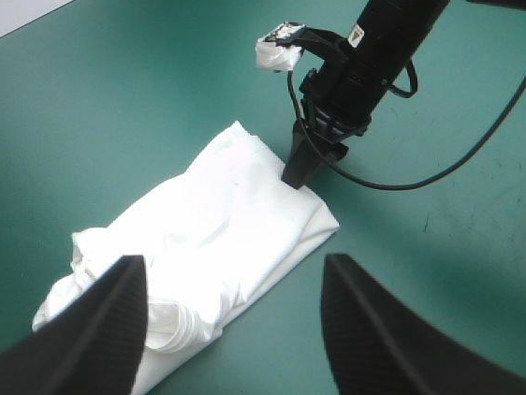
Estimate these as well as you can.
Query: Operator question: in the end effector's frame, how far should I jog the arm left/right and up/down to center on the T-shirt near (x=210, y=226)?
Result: 2.3 centimetres left; 15.4 centimetres down.
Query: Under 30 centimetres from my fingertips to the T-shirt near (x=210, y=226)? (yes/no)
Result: No.
